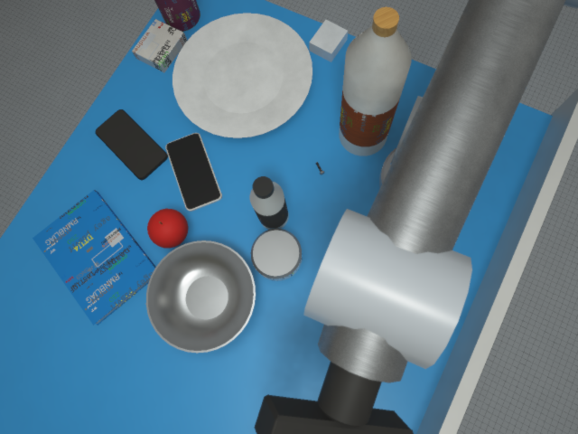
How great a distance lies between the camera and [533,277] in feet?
5.241

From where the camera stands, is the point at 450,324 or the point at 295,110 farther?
the point at 295,110

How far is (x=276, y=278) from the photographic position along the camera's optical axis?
29.39 inches

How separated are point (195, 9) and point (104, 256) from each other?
50.5cm

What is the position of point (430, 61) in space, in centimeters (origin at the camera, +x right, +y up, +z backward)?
(57.3, 63.2, -184.9)

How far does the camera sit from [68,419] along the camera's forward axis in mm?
739

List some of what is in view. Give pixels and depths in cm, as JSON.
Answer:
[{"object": "book", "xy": [95, 257], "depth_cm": 79.2}, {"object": "phone", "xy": [131, 144], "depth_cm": 85.4}, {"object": "box", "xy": [160, 45], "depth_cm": 88.6}, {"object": "can", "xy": [276, 254], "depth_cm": 75.2}]

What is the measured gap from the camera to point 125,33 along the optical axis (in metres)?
1.985

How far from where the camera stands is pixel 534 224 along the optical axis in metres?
0.667

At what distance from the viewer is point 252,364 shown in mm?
742

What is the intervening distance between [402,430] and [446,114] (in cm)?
28.4

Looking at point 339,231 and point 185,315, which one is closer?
point 339,231

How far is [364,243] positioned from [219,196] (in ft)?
1.603

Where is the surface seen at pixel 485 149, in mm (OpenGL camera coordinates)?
(162, 56, -377)

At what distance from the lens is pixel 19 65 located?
197.8 centimetres

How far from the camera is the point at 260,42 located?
897mm

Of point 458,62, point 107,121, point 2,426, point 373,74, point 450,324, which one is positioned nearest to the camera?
point 450,324

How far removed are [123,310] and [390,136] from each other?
1.844 feet
